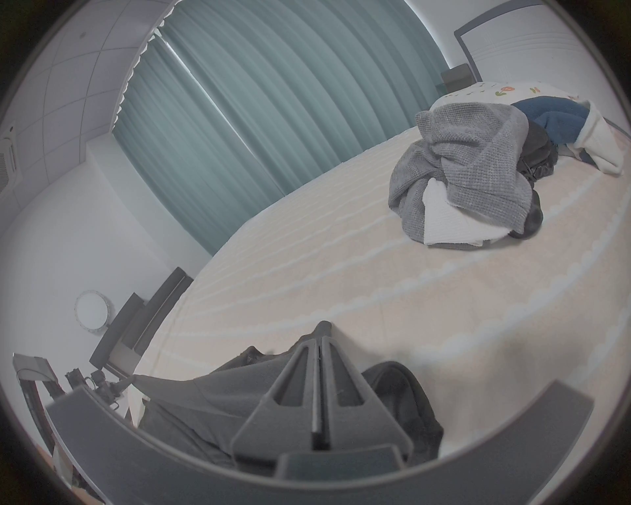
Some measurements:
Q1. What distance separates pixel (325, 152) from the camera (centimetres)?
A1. 122 cm

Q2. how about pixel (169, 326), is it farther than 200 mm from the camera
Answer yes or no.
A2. yes

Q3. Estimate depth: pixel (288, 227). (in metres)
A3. 0.56 m

